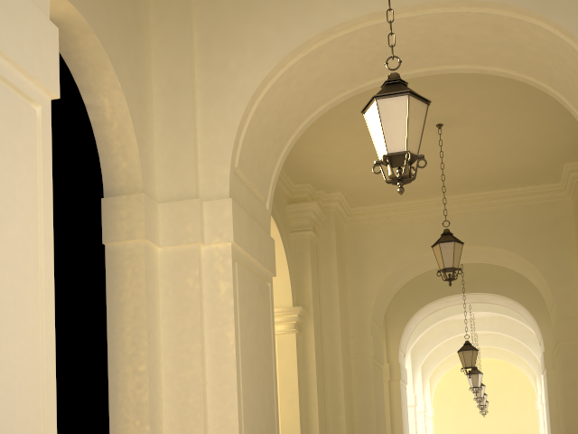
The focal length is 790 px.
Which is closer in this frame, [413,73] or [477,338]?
[413,73]

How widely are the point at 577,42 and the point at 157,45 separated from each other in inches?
156

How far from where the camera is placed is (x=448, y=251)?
11963 millimetres

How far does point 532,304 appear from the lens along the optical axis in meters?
19.4

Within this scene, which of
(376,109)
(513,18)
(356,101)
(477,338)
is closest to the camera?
(376,109)

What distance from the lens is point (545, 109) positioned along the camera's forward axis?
12378 mm

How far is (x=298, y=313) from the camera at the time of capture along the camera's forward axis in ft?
45.4

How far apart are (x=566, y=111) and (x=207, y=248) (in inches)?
281

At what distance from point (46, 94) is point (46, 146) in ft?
1.02

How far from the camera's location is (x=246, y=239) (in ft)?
26.4

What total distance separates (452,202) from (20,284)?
496 inches

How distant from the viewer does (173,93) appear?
818cm

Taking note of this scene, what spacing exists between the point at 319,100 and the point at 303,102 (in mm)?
245

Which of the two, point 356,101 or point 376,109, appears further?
point 356,101

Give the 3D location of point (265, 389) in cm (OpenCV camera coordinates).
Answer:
(-26, 177, 811)

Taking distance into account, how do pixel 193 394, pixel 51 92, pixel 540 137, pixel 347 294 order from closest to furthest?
pixel 51 92
pixel 193 394
pixel 540 137
pixel 347 294

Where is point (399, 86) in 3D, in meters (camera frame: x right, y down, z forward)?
(0.78, -0.89, 5.85)

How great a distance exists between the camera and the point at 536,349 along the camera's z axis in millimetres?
27635

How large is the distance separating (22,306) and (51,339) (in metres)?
0.31

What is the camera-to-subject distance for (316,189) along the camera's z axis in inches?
600

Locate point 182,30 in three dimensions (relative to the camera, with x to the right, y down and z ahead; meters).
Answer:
(-1.02, -1.76, 8.35)

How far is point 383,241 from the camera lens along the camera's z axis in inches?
636
